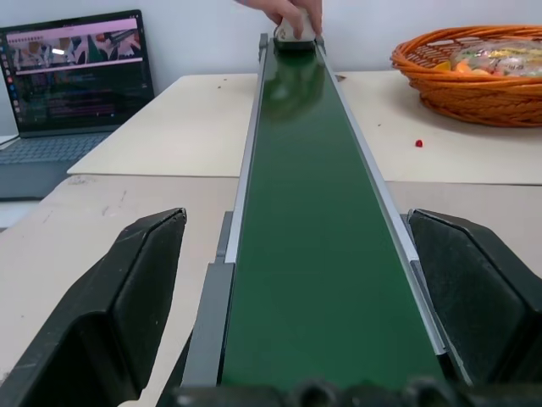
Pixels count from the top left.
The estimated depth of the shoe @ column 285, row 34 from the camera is 49.9 cm.
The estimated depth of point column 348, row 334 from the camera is 12.5 cm.
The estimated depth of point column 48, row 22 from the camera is 67.5 cm.
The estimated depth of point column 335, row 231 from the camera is 17.5 cm.
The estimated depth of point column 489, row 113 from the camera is 39.4 cm.
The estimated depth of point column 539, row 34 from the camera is 49.9 cm.
